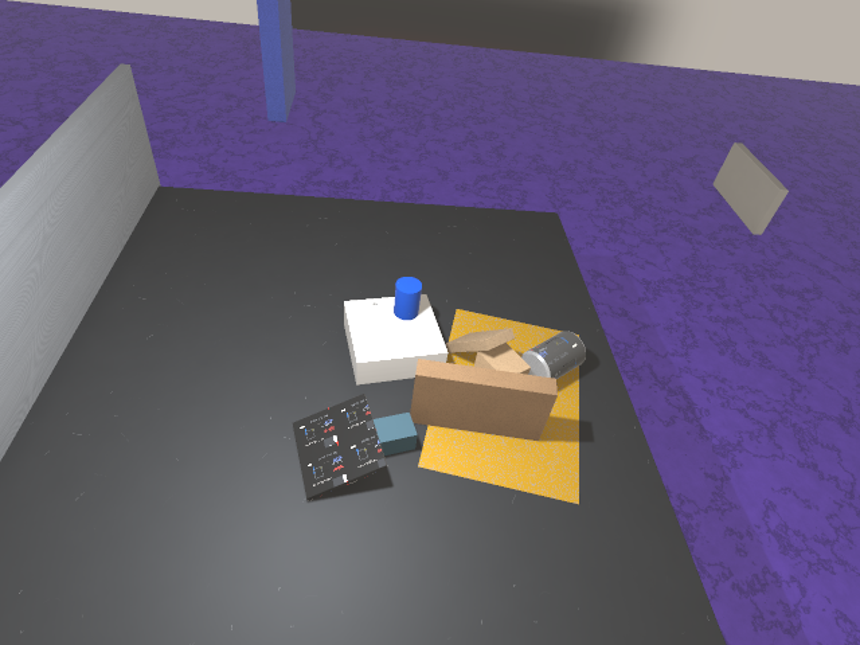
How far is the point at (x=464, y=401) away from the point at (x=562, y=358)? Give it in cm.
23.3 centimeters
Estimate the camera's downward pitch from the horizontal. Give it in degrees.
43 degrees
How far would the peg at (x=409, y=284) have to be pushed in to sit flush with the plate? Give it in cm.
6.9 centimeters
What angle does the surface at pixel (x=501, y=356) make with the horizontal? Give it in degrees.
0 degrees
